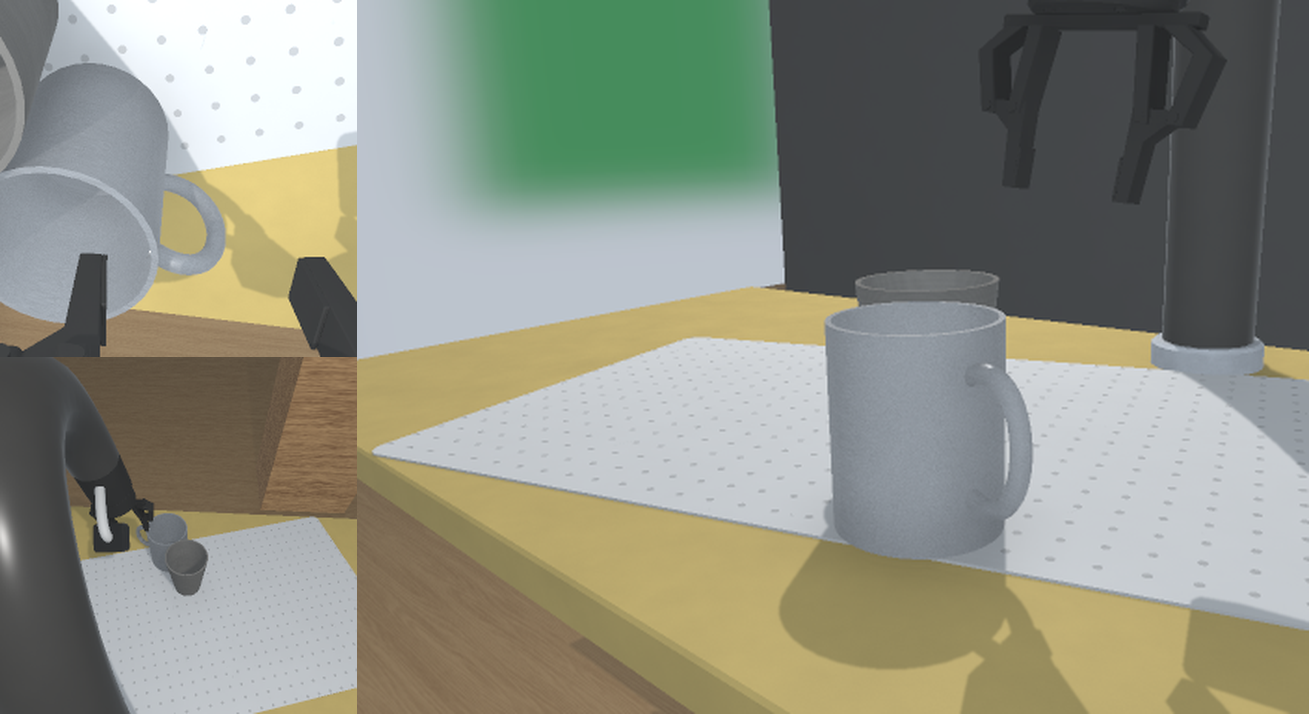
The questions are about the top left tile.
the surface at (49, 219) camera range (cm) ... 28.9
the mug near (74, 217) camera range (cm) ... 30.0
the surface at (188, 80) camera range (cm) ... 28.5
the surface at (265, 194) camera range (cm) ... 32.7
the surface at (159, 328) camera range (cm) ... 153.8
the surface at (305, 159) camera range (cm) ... 31.3
